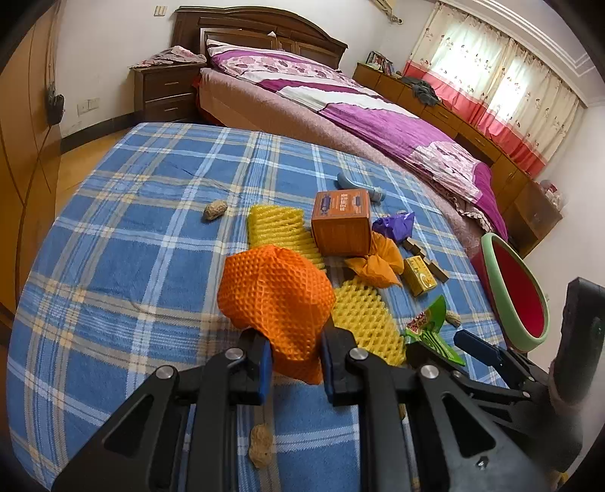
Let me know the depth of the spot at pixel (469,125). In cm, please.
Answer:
The depth is 197.4 cm.
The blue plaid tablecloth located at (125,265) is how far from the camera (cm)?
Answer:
Estimated at 14.8 cm.
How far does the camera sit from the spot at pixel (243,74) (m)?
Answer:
It's about 1.076 m away.
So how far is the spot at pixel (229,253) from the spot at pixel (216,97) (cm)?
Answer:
About 138.1 cm, straight-line.
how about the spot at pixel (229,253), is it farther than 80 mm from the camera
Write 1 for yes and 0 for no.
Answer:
1
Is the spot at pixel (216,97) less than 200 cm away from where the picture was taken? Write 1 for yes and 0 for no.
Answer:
1
